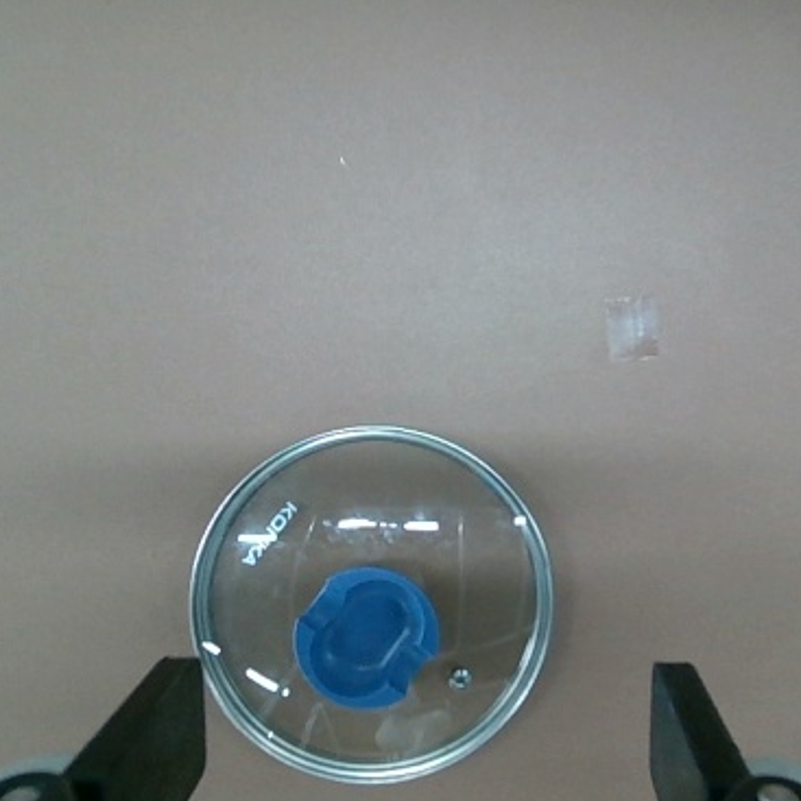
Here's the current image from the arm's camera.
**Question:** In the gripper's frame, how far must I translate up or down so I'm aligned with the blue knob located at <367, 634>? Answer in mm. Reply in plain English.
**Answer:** The up/down move of the end effector in its own frame that lines it up with the blue knob located at <367, 634> is 68 mm down.

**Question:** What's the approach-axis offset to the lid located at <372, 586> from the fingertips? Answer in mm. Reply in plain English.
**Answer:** The approach-axis offset between the TCP and the lid located at <372, 586> is 189 mm.

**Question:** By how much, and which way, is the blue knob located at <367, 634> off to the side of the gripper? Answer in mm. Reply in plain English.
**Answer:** The left-right offset of the blue knob located at <367, 634> with respect to the end effector is 39 mm left.

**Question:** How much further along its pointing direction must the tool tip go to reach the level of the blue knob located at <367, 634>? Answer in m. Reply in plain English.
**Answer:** In the pointing direction, the distance still to close between the jaws and the blue knob located at <367, 634> is 0.188 m.

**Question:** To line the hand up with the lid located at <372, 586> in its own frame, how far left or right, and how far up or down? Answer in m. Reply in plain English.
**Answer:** To line the gripper up with the lid located at <372, 586> in its own frame, it should move 0.037 m left and 0.048 m down.

